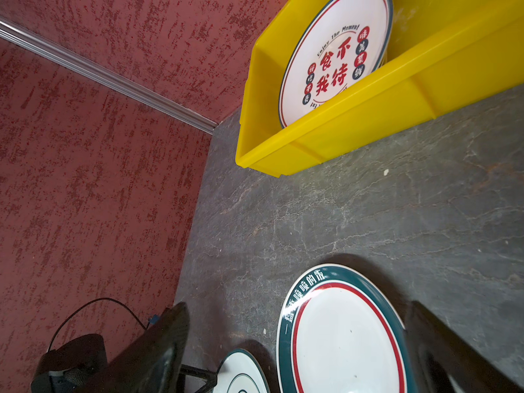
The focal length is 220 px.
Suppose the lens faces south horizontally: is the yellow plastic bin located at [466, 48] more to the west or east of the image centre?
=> west
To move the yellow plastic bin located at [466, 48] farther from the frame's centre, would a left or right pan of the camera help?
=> left
